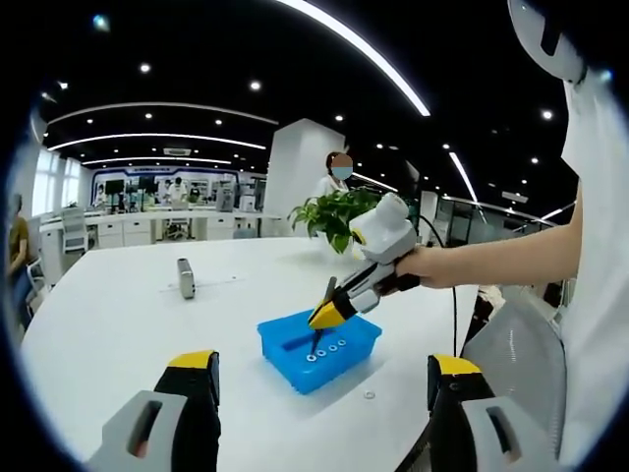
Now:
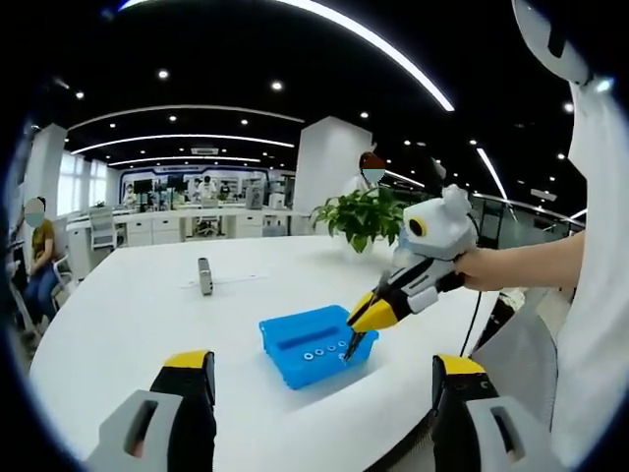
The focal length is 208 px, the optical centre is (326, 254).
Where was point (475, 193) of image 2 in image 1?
[444, 196]
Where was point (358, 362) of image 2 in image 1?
[360, 361]
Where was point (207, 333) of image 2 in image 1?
[195, 337]
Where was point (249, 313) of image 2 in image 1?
[236, 316]
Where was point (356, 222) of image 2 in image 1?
[337, 222]
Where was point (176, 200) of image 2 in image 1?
[146, 202]
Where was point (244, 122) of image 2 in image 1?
[218, 122]
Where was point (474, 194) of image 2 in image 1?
[443, 197]
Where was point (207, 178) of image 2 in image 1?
[178, 179]
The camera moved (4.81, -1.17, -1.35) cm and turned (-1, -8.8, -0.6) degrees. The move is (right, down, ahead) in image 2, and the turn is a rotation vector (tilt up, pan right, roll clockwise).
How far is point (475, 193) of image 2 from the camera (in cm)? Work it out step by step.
Same point in image 1: (444, 196)
Lens distortion: too large to triangulate
Estimated depth ~ 404.9 cm
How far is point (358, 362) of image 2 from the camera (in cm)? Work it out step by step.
Same point in image 1: (360, 361)
Lens distortion: too large to triangulate
Estimated depth ~ 31.4 cm
